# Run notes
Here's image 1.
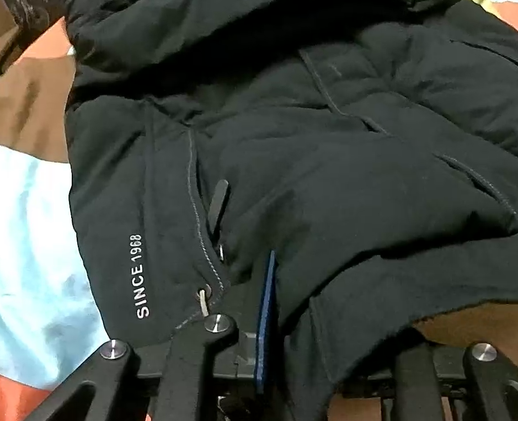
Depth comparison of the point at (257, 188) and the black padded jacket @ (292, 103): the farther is the black padded jacket @ (292, 103).
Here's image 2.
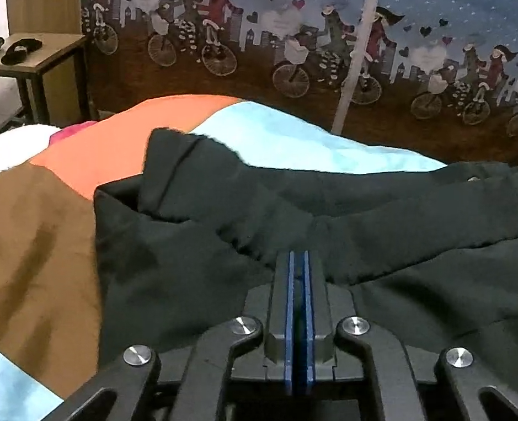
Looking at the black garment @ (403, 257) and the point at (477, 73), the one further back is the point at (477, 73).
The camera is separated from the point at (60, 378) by 18 centimeters.
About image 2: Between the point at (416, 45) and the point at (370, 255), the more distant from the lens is the point at (416, 45).
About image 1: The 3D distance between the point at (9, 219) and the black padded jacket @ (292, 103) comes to 28 centimeters.
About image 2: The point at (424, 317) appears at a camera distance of 15 centimeters.
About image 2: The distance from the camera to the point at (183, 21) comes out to 73 centimeters.
